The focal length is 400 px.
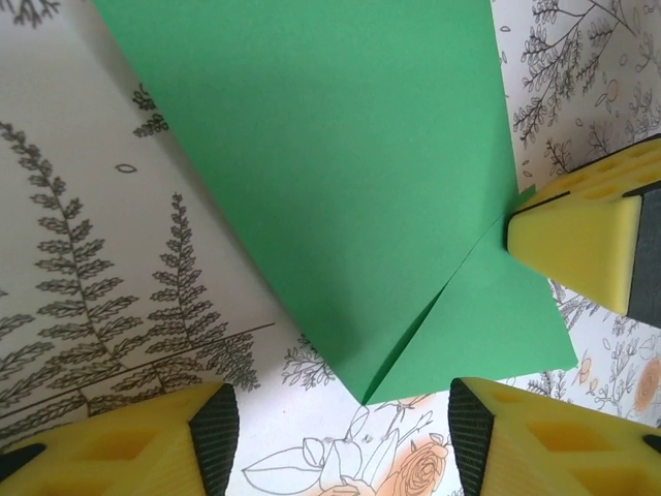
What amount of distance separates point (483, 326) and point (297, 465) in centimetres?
7.8

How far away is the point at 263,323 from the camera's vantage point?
0.314ft

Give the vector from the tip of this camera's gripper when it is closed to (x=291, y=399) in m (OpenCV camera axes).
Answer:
(-0.013, 0.005, 0.011)

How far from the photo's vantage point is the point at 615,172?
5.18 inches

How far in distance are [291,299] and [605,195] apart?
0.100m

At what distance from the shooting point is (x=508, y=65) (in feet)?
0.419

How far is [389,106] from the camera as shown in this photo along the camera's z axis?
103 mm

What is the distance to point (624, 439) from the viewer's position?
63 millimetres

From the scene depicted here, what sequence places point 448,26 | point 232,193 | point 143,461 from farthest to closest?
1. point 448,26
2. point 232,193
3. point 143,461

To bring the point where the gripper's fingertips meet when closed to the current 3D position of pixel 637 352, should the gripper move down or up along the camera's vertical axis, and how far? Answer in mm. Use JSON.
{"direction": "down", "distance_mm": 30}

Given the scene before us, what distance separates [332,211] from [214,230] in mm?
29

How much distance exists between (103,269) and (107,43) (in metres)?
0.040

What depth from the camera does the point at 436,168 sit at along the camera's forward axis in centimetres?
11.6

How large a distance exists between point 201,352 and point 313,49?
72 millimetres

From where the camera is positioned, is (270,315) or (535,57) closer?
(270,315)

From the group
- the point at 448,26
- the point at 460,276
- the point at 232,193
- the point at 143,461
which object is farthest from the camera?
the point at 460,276

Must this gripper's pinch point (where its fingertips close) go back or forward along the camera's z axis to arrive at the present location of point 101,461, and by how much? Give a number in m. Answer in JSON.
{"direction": "back", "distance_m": 0.034}

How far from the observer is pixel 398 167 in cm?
10.8

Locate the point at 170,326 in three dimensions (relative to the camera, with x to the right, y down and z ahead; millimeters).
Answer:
(-34, 16, 84)

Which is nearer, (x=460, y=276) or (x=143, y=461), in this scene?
(x=143, y=461)

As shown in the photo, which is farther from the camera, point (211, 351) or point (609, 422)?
point (211, 351)

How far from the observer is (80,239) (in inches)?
2.82

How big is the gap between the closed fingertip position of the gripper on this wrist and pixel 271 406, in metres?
0.020

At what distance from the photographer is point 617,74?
16.7 cm

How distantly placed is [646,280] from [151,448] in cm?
12.8

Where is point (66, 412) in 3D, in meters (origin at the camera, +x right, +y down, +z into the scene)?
(-0.051, 0.031, 0.076)

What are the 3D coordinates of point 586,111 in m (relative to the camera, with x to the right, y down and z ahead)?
(0.101, -0.055, 0.159)
